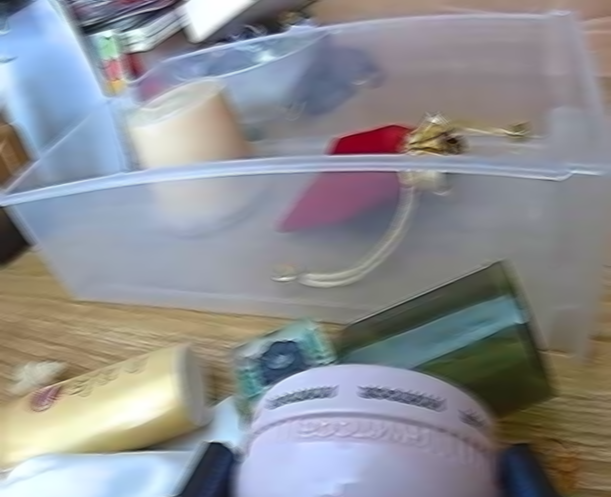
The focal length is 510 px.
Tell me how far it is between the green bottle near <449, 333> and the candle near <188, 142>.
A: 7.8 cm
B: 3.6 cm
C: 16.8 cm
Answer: C
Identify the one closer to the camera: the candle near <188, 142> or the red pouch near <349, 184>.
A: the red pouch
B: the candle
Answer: A
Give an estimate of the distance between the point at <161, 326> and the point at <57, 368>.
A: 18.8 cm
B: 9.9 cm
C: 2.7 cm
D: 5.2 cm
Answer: D
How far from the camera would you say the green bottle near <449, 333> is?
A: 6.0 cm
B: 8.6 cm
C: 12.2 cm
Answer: C
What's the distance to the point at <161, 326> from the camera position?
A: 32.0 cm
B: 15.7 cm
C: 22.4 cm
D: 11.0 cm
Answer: C
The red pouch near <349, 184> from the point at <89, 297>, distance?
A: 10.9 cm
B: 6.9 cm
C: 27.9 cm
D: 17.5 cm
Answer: D
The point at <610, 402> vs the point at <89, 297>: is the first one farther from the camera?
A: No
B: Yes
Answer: A
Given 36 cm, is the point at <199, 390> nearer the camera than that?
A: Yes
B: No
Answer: A
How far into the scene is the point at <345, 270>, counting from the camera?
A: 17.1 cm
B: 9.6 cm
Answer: A
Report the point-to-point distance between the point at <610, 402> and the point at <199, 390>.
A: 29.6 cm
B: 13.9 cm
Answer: B
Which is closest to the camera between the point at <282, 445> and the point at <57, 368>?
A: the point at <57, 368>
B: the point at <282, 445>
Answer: B
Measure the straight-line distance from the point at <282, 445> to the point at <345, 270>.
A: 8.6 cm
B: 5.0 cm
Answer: A
